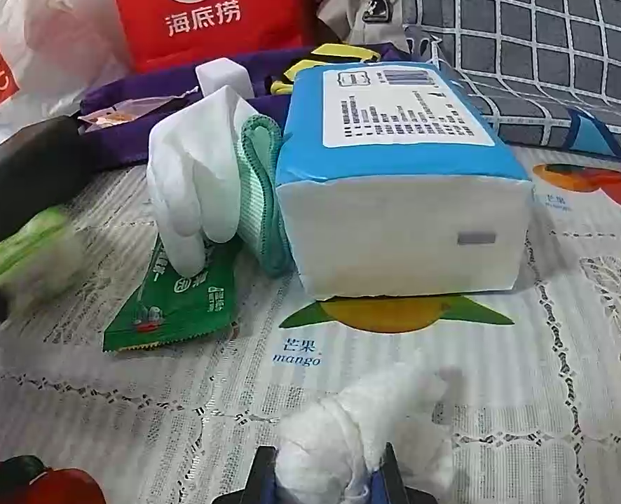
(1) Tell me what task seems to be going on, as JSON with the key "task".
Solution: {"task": "picking up or moving a crumpled white wad with the gripper over a cluttered table"}
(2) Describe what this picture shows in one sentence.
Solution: A gripper at the bottom edge holds a crumpled white wad above a fruit-patterned tablecloth, with a blue and white package, a white and green glove, a green packet and several bags further back.
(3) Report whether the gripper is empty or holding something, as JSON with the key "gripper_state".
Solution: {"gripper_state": "holding something"}
(4) Measure the straight-line distance from the point at column 198, row 175 to the spot at column 138, row 280. Answer in a sentence.
Solution: The estimated distance from the spot at column 138, row 280 to the point at column 198, row 175 is 60 mm.
(5) In three-dimensional space, how far apart are the white wad at column 338, row 455 and the spot at column 454, row 471? Answer in a sentence.
Solution: The distance of the white wad at column 338, row 455 from the spot at column 454, row 471 is about 40 mm.
